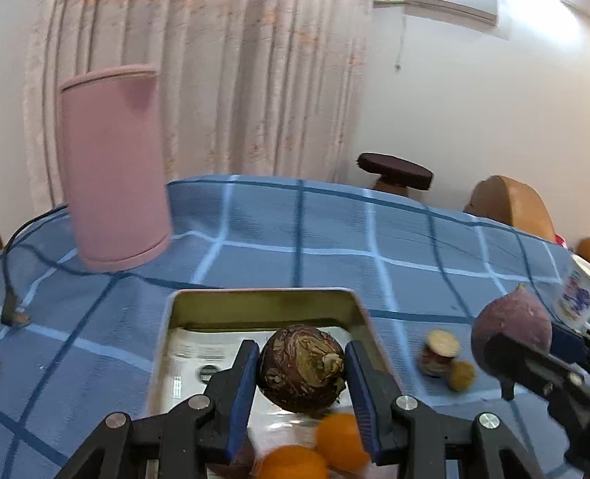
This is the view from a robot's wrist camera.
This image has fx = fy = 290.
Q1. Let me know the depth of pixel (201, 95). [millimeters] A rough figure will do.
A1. 1029 millimetres

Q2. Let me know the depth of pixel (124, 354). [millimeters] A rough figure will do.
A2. 186 millimetres

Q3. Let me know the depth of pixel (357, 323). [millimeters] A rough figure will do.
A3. 218 millimetres

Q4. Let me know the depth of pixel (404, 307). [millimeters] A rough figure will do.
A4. 283 millimetres

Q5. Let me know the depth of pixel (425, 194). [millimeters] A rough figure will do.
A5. 2410 millimetres

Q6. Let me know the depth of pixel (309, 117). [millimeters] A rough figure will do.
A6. 1832 millimetres

